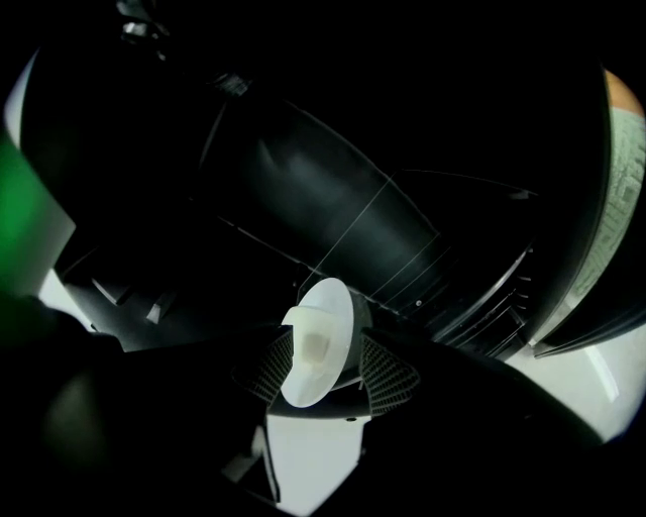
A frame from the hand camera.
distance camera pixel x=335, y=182 0.299 meters.
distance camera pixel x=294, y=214 0.342 meters.
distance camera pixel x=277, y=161 0.274 meters.
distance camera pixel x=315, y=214 0.342 meters.
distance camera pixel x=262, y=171 0.284 meters.
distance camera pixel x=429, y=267 0.426 meters.
